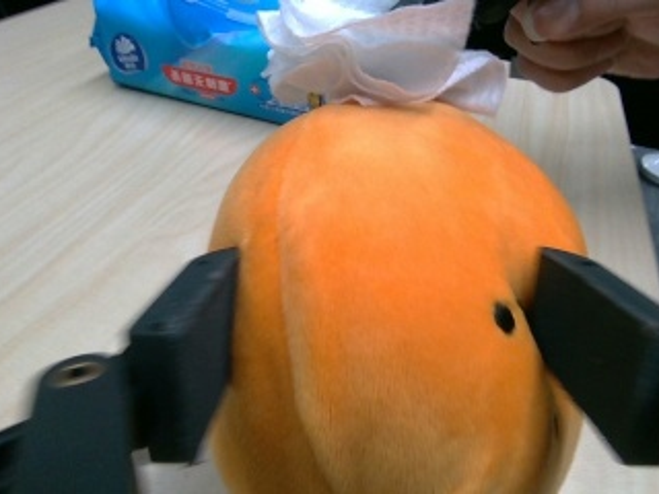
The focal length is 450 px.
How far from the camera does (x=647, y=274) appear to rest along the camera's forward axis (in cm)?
22.1

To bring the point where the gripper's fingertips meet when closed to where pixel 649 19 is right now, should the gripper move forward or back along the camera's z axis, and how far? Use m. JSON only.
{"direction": "forward", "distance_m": 0.057}

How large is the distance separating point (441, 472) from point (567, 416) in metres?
0.034

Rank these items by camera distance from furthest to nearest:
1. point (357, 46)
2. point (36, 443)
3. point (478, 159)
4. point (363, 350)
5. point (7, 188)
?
point (7, 188), point (357, 46), point (478, 159), point (363, 350), point (36, 443)

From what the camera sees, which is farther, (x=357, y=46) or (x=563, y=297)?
(x=357, y=46)

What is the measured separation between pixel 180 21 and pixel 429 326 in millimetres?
307

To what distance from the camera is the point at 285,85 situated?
12.9 centimetres

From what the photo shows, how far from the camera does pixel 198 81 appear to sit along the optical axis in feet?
1.048

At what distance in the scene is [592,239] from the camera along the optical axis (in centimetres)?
23.9

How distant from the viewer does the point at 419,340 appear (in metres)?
0.072

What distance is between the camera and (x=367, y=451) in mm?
67

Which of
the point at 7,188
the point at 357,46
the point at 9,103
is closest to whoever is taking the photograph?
the point at 357,46

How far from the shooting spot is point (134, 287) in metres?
0.213

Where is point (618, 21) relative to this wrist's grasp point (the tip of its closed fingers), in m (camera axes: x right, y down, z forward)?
(0.101, -0.098, 0.060)

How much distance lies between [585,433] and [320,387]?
0.142m

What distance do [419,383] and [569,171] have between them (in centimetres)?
27.1

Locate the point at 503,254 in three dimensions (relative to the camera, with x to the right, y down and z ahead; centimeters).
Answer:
(3.5, 0.1, 8.8)

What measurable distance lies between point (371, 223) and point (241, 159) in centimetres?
22.5

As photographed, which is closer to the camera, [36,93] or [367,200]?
[367,200]

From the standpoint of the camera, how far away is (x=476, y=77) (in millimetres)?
133

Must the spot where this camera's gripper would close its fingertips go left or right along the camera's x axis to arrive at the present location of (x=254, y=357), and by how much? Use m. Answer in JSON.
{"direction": "left", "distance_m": 0.027}

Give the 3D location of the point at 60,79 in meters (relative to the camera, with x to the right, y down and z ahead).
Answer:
(-0.220, -0.138, 0.374)

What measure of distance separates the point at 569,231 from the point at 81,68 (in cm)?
41.9

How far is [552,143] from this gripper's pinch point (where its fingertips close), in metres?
0.260

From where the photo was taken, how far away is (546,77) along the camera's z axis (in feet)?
0.666

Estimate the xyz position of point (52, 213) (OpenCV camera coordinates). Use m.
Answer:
(-0.152, -0.019, 0.251)

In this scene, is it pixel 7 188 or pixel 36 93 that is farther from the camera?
pixel 36 93
